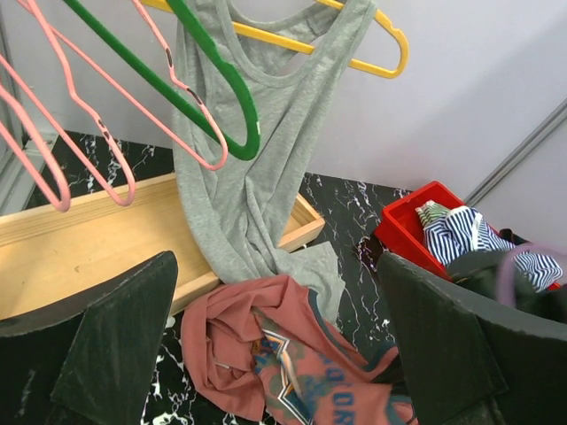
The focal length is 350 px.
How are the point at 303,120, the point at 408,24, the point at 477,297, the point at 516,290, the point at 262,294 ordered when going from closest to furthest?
1. the point at 477,297
2. the point at 516,290
3. the point at 262,294
4. the point at 303,120
5. the point at 408,24

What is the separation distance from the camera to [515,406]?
0.068 metres

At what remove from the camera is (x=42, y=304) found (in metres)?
0.475

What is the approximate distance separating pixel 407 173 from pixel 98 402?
3.221 ft

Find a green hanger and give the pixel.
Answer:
(252, 121)

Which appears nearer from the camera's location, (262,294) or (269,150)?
(262,294)

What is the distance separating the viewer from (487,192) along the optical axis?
103.9cm

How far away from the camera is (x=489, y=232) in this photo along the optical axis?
31.23 inches

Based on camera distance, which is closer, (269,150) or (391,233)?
(269,150)

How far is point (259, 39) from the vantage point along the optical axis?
460 millimetres

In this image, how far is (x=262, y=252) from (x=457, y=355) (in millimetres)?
498

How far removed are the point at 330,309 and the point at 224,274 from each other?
0.210 m

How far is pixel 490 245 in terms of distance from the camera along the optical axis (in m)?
0.754

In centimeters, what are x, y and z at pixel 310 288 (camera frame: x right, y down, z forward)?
(4.7, 13.2, 63.0)

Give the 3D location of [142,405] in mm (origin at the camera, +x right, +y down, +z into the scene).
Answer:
(-46, 62, 111)

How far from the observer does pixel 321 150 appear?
85.8cm

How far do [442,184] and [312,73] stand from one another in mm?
696

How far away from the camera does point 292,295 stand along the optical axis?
0.518 metres
